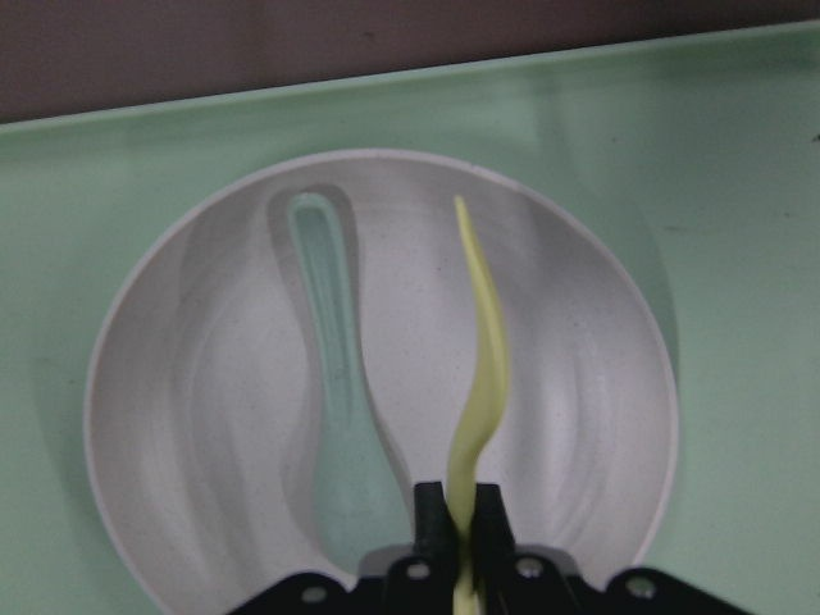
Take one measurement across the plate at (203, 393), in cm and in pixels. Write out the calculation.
True span ≈ 18.8 cm
Edges: (86, 396), (667, 353)
Span in pixels = √((667 − 86)² + (396 − 353)²) = 583 px
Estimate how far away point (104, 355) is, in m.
0.190
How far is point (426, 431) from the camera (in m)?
0.221
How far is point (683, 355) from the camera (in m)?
0.219
